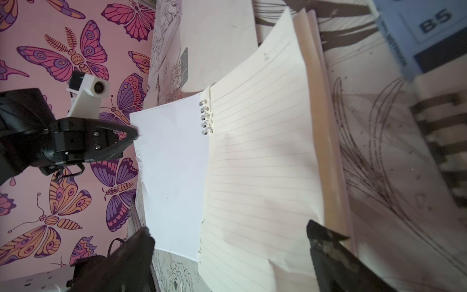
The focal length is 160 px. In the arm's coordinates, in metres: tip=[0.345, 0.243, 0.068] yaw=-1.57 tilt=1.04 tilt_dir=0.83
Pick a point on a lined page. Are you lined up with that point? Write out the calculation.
Lined page: at (263, 198)
Spot straight below the gripper: (284, 220)
Error right in the image ≈ -0.017 m
Error up in the image ≈ 0.015 m
Image right, in the arm's axes = (cos(yaw), sin(yaw)) = (cos(-1.57), sin(-1.57)) = (0.001, -1.000)
Image up, in the arm's axes = (-sin(yaw), cos(yaw)) = (1.000, 0.001)
Move = error right × image right + error up × image up = -0.017 × (0.001, -1.000) + 0.015 × (1.000, 0.001) = (0.015, 0.017) m
New position = tip + move = (0.345, 0.243) + (0.015, 0.017) = (0.360, 0.260) m
Length of the move = √(0.015² + 0.017²) = 0.023 m
Lined up (within 0.02 m)? 0.023 ≥ 0.02, so no
